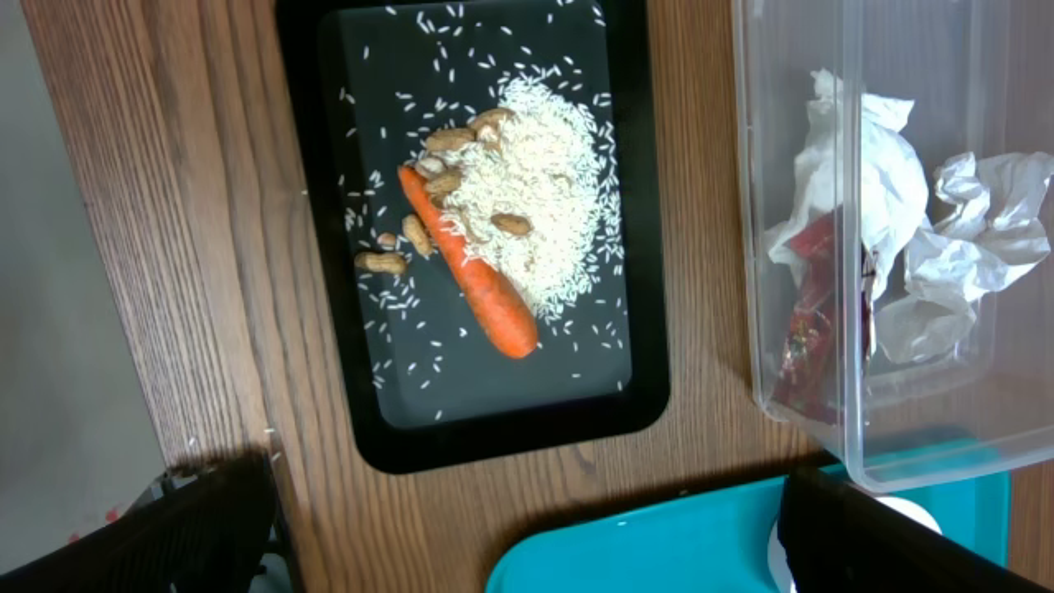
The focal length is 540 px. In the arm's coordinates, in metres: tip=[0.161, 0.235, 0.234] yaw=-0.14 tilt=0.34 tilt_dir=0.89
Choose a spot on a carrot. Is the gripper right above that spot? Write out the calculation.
Carrot: pixel (503, 315)
Going straight down, the gripper lands at: (456, 290)
Error right in the picture ≈ 0.026 m
Error up in the picture ≈ -0.012 m
Picture right, in the arm's axes = (cos(yaw), sin(yaw)) = (cos(-0.14), sin(-0.14)) = (0.990, -0.140)
Picture up, in the arm's axes = (-sin(yaw), cos(yaw)) = (0.140, 0.990)
Move = error right * picture right + error up * picture up = 0.026 * (0.990, -0.140) + (-0.012) * (0.140, 0.990) = (0.024, -0.016) m
New position = tip + move = (0.161, 0.235) + (0.024, -0.016) = (0.185, 0.219) m
Distance to move = sqrt(0.024^2 + (-0.016)^2) = 0.029 m
Lined up (within 0.02 m)? 0.029 >= 0.02, so no
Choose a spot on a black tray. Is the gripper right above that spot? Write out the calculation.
Black tray: pixel (499, 406)
Going straight down, the gripper lands at: (456, 290)
Error right in the picture ≈ 0.028 m
Error up in the picture ≈ -0.076 m
Picture right, in the arm's axes = (cos(yaw), sin(yaw)) = (cos(-0.14), sin(-0.14)) = (0.990, -0.140)
Picture up, in the arm's axes = (-sin(yaw), cos(yaw)) = (0.140, 0.990)
Move = error right * picture right + error up * picture up = 0.028 * (0.990, -0.140) + (-0.076) * (0.140, 0.990) = (0.017, -0.079) m
New position = tip + move = (0.161, 0.235) + (0.017, -0.079) = (0.178, 0.156) m
Distance to move = sqrt(0.017^2 + (-0.079)^2) = 0.081 m
Lined up (within 0.02 m)? 0.081 >= 0.02, so no
